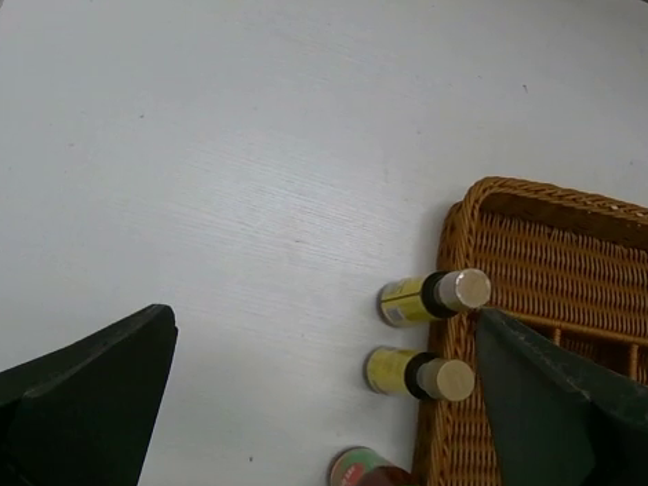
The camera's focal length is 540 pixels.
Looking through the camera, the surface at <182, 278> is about 47.4 cm away.
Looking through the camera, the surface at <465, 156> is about 55.5 cm away.
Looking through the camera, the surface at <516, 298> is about 53.0 cm away.
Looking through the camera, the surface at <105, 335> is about 11.9 cm away.
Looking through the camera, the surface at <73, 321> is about 45.0 cm away.
